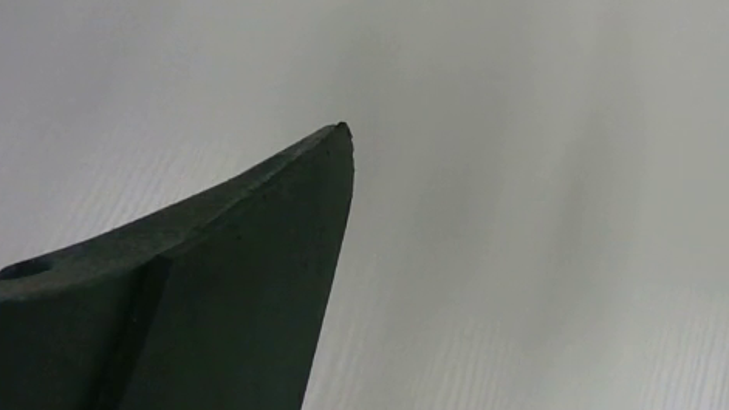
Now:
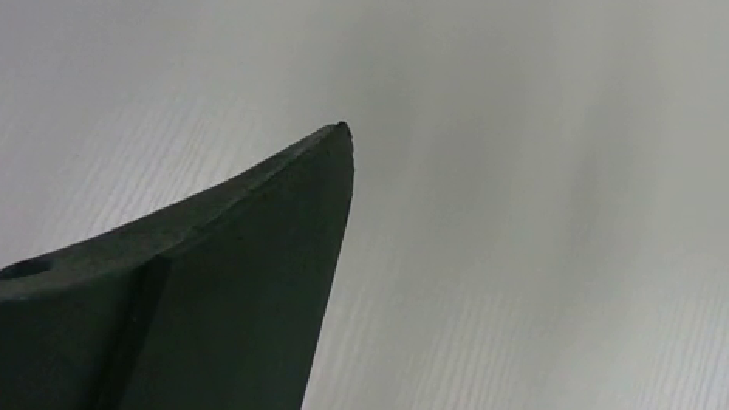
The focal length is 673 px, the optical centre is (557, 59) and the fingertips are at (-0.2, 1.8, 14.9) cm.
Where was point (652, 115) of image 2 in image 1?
[642, 121]
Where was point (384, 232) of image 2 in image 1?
[378, 242]
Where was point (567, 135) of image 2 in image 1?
[557, 143]
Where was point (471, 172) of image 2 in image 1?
[462, 181]
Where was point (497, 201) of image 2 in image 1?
[489, 210]
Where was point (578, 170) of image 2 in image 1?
[569, 177]
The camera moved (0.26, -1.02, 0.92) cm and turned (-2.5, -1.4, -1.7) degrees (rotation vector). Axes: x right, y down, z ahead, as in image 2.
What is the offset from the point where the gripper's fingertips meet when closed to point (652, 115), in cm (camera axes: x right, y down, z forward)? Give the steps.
Match in image 1: (642, 121)
Lens distortion: small
Without the rotation = (642, 121) rotated by (2.5, 1.4, 1.7) degrees = (657, 94)
Shift in y = 94 - 115 = -21 px
Pixels from centre = 94 - 59 = 35 px
Depth = (focal length * move down - pixels from centre * move ahead) / shift = (673 * (-1.02) - 35 * 0.92) / (-21) = (-686.46 - 32.2) / (-21) = -718.66 / (-21) = 34.2 cm
Right of the camera = (x - centre x) * depth / focal length = (652 - 557) * 34.2 / 673 = 4.8 cm
Down from the camera = (y - centre y) * depth / focal length = (115 - 59) * 34.2 / 673 = 2.8 cm
Offset = (right, down, depth) - fingertips = (4.8, 2.8, 34.2) - (-0.2, 1.8, 14.9) = (5.0, 1.0, 19.3) cm
Is that point where the fingertips would close? no
